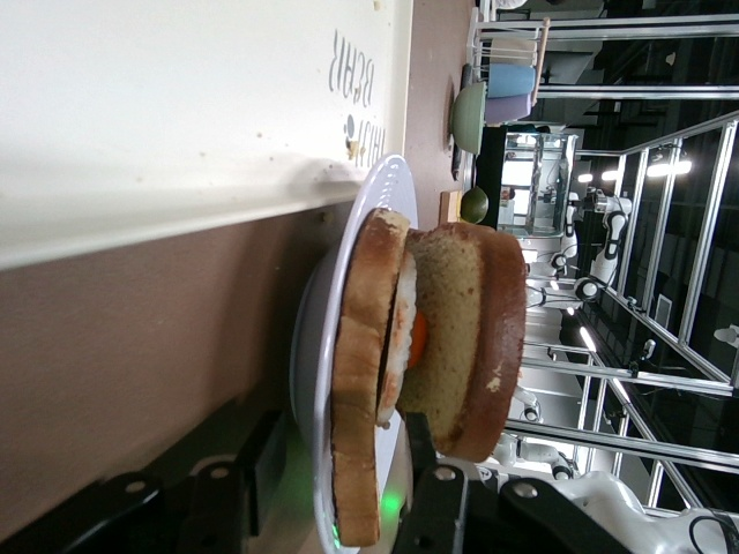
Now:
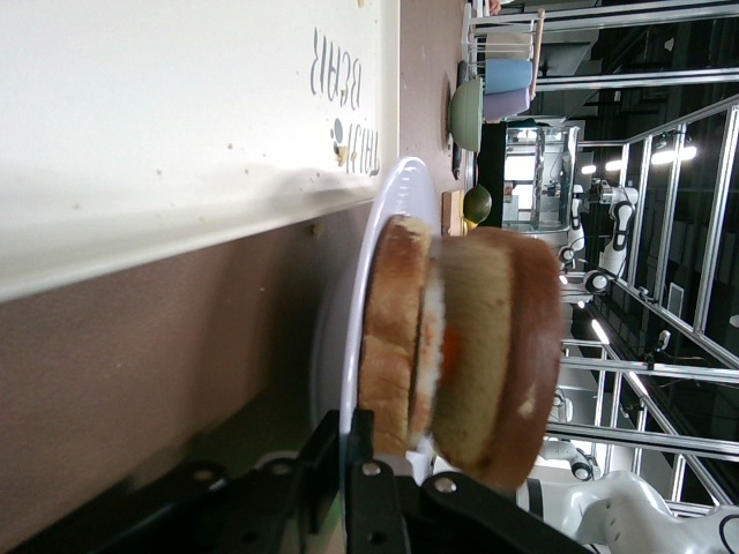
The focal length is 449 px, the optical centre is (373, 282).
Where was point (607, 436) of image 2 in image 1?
[589, 440]
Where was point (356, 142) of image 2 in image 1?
[365, 138]
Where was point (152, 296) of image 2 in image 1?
[190, 263]
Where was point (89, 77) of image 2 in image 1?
[155, 69]
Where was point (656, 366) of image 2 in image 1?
[640, 374]
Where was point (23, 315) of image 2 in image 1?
[95, 269]
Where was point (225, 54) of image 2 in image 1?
[260, 52]
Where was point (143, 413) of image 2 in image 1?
[177, 367]
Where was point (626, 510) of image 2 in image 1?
[602, 508]
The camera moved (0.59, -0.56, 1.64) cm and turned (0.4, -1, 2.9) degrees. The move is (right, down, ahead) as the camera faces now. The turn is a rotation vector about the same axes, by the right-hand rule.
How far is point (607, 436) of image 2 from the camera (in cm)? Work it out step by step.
Same point in image 1: (589, 440)
Lens distortion: small
Without the rotation = (589, 440) rotated by (-0.4, 1, -2.9) degrees = (607, 433)
Parallax in y = 433 − 436 = -3 px, too small to triangulate
Depth by eye ≈ 135.0 cm
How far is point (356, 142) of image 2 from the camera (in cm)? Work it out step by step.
Same point in image 1: (365, 138)
Lens distortion: small
Without the rotation = (365, 138) rotated by (-0.4, 1, -2.9) degrees = (366, 142)
Parallax in x = 366 − 356 = 10 px
Pixels from centre = 366 − 373 = -7 px
Depth = (focal length × move right − pixels from centre × move ahead) / parallax = (449 × 0.59 − (-7) × 1.64) / 10 = (264.91 − (-11.48)) / 10 = 276.39 / 10 = 27.6 cm
